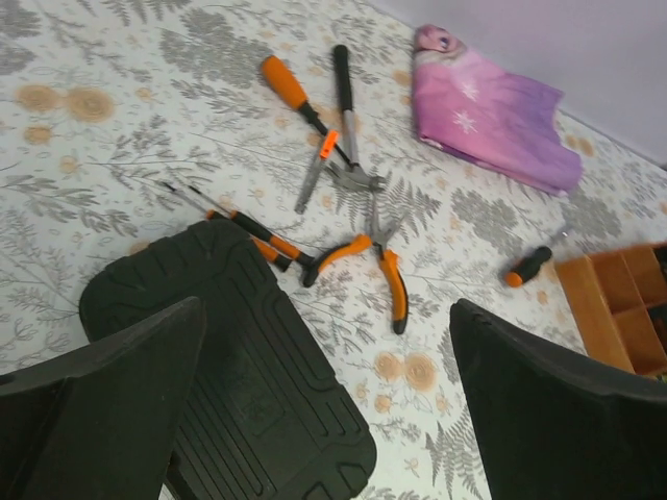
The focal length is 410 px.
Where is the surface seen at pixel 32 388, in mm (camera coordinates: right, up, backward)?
(-52, -23, -68)

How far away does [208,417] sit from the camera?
11.03 inches

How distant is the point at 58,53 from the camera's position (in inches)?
15.07

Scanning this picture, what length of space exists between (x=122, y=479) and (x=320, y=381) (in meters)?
0.24

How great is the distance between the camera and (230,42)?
0.47m

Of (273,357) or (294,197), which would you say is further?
(294,197)

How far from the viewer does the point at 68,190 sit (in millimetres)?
348

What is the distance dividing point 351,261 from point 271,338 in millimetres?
159

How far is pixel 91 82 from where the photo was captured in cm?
38.7

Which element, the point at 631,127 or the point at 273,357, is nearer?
the point at 273,357

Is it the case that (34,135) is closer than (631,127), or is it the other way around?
(34,135)

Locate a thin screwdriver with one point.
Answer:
(250, 227)

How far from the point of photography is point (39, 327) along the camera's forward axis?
30.9 cm

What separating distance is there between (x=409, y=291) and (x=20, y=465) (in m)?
0.42

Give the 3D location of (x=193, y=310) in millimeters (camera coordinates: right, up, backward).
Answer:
(-48, -19, -137)

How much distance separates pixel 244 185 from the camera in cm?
42.1

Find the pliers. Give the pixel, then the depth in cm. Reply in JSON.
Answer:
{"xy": [381, 260], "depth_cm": 45.3}

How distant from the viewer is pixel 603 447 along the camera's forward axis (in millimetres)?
66

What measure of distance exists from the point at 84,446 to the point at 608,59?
0.83m
